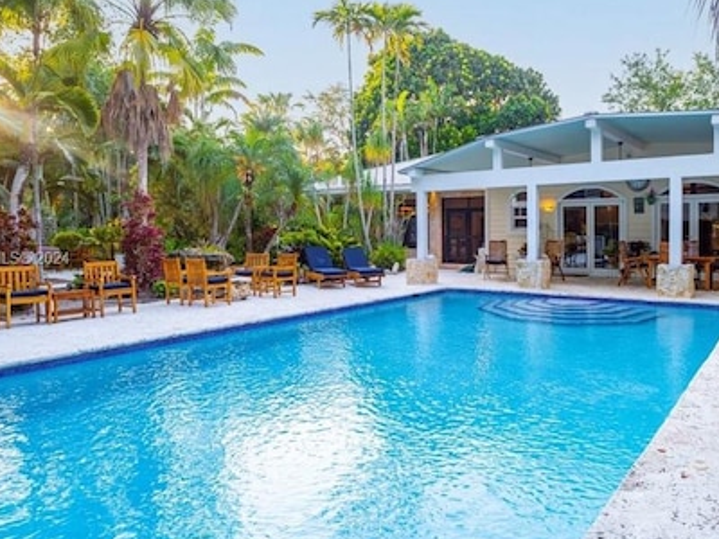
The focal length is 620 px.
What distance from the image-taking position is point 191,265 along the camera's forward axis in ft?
42.2

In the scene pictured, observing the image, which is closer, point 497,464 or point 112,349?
point 497,464

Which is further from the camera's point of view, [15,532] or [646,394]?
[646,394]

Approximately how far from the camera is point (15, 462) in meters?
5.23

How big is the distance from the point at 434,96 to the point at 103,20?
18.8 metres

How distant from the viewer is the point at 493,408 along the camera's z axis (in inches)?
241

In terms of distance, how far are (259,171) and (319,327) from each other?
864 cm

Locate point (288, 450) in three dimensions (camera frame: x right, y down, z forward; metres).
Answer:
(-0.57, 1.50, 5.24)

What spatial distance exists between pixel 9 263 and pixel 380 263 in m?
10.1

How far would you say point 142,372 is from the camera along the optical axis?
808 cm

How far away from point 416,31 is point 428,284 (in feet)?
32.1

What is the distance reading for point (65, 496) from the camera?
4.54 m

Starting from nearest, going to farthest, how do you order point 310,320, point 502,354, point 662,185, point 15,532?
point 15,532 → point 502,354 → point 310,320 → point 662,185

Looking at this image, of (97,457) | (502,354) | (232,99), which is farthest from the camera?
(232,99)

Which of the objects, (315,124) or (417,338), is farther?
(315,124)

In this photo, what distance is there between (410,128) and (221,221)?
12635 mm

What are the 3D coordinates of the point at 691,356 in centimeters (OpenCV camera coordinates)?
(443, 116, 789)

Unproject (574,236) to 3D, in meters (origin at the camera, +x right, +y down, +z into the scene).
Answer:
(6.22, -0.96, 17.35)

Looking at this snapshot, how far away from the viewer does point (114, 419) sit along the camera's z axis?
626 cm

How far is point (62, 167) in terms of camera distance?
21.4 m

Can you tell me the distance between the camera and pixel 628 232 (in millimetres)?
16267

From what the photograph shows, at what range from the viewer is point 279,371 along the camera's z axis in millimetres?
8103

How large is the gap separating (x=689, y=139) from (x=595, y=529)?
13.9m
